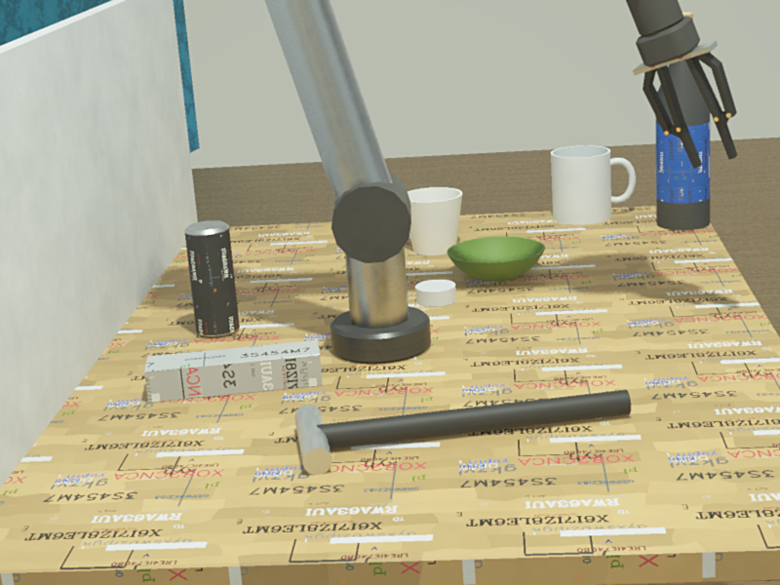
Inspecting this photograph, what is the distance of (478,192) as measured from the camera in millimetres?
5550

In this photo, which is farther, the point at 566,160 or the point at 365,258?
the point at 566,160

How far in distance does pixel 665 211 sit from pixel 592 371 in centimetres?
57.8

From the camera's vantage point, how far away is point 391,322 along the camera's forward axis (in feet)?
5.135

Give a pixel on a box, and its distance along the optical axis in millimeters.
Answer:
(233,370), 1487 millimeters

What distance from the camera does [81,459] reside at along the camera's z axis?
4.450 ft

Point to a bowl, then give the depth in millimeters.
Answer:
(496, 253), 1891 millimeters

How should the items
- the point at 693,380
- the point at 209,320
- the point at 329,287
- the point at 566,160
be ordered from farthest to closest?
the point at 566,160
the point at 329,287
the point at 209,320
the point at 693,380

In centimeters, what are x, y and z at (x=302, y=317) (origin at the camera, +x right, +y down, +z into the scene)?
(-10.8, 3.1, 173.3)

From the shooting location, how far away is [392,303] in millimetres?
1560

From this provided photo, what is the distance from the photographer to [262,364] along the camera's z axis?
4.883 ft

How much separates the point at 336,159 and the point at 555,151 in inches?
26.10

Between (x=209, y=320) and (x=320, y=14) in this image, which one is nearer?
(x=320, y=14)

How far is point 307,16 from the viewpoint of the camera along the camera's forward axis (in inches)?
57.57

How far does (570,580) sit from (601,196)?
3.357ft

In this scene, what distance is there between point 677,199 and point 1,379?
1.040m

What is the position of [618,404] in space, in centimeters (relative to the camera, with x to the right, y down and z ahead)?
(22.1, 10.8, 135.4)

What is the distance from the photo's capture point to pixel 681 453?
1.276 metres

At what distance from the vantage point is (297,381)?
149.8cm
